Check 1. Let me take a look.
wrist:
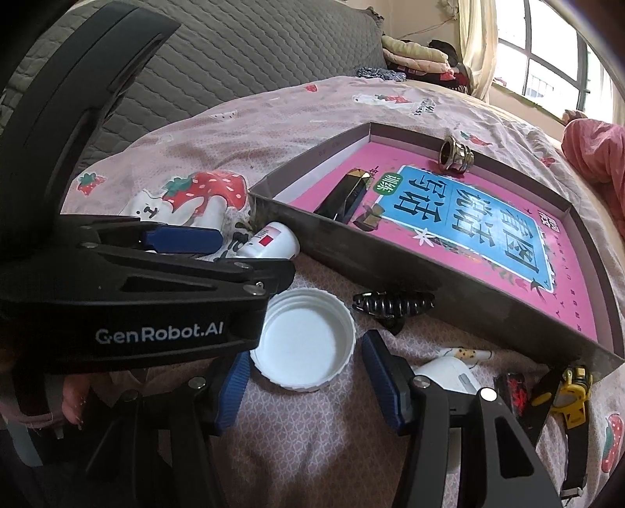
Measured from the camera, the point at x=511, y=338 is 9.6 cm away.
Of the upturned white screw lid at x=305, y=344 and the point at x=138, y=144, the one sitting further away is the point at x=138, y=144.
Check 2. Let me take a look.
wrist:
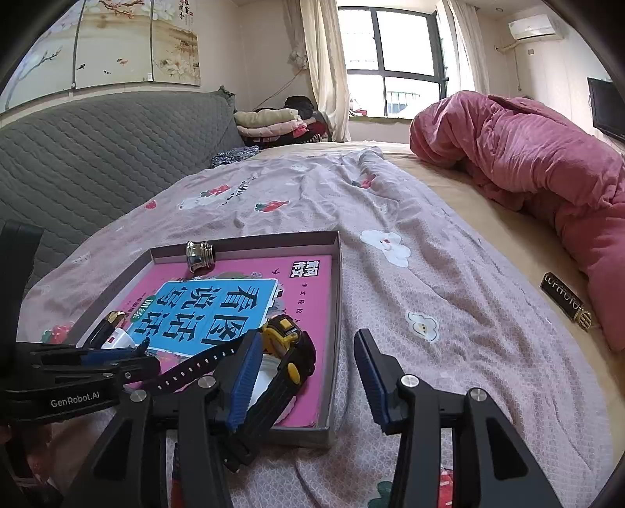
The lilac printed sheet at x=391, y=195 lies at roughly 43.1 cm from the camera.
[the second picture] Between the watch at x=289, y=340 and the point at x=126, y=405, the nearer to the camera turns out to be the point at x=126, y=405.
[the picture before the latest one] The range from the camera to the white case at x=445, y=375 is 9.2 cm.
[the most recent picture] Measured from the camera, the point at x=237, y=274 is 28.2 cm away.
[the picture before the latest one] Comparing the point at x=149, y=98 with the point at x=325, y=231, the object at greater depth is the point at x=149, y=98.
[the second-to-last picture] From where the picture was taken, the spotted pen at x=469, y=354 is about 10.4 cm away.
